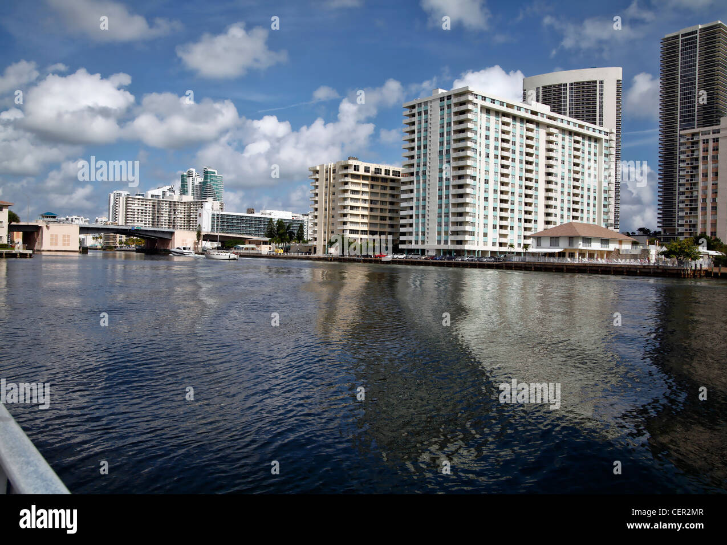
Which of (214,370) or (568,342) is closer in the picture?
(214,370)

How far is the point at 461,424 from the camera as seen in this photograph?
37.7 feet

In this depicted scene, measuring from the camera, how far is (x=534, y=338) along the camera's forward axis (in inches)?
891

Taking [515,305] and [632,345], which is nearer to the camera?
[632,345]

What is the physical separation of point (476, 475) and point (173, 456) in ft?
18.3

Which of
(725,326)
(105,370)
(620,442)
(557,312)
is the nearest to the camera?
(620,442)

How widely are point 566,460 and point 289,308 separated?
77.2 feet

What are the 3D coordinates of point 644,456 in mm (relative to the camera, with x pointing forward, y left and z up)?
(10140, -5599, -3673)

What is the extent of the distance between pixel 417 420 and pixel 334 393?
2.74m

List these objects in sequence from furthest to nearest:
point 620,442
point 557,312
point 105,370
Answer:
point 557,312
point 105,370
point 620,442

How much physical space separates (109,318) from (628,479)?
23.3m

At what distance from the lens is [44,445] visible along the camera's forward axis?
32.1 feet

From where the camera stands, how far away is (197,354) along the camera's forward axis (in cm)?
1766

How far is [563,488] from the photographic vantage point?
8717 millimetres

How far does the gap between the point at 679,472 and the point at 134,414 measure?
1133 cm

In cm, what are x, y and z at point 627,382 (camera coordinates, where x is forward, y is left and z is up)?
(1556, -809, -337)

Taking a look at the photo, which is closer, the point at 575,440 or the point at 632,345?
the point at 575,440

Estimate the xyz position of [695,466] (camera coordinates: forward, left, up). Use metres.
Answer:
(9.69, -6.33, -3.70)

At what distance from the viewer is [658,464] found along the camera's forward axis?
978 centimetres

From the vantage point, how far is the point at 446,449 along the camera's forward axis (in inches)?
400

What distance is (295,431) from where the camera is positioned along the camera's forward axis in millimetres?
10798

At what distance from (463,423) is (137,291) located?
33.9 m

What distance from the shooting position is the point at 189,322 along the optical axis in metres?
24.4
